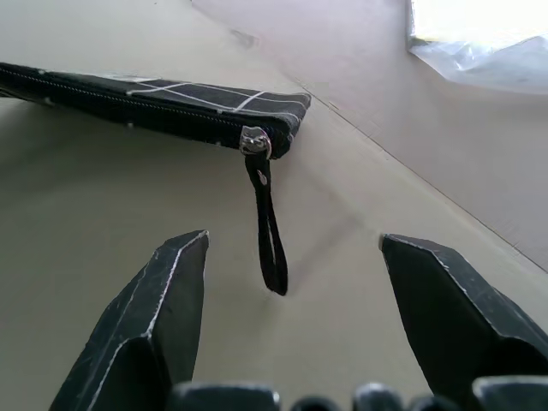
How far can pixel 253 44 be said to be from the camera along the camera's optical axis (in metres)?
0.28

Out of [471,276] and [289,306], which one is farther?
[289,306]

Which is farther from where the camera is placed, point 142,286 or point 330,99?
point 330,99

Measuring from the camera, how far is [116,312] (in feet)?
0.20

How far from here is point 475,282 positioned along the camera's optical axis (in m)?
0.07

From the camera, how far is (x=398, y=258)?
0.09 meters

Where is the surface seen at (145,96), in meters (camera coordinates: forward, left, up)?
(0.127, 0.047, 0.041)

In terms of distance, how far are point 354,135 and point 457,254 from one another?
0.484ft

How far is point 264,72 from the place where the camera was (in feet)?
0.84

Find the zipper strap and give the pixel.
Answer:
(268, 224)

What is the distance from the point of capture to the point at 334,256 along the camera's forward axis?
14.9 cm

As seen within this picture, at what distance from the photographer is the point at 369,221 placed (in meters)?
0.17

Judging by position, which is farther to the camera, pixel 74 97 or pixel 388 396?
pixel 74 97

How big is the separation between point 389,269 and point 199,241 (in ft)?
0.17

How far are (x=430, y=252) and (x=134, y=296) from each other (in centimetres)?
6.3

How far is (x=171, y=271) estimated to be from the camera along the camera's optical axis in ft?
0.23

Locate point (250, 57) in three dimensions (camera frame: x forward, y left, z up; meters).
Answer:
(0.265, 0.015, 0.117)

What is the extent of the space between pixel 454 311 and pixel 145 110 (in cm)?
11.7
